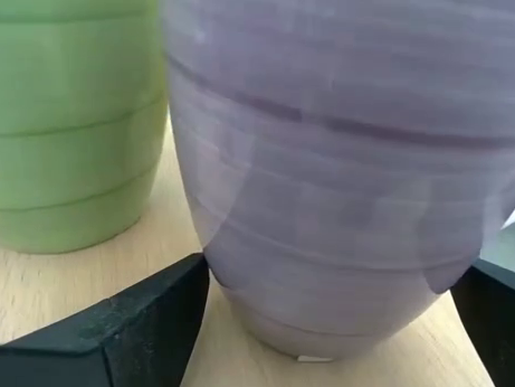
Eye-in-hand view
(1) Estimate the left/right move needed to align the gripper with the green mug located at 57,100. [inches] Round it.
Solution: 3 inches to the left.
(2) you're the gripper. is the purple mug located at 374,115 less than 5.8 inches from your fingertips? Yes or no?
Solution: Yes.
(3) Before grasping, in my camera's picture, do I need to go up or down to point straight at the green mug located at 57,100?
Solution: Up.
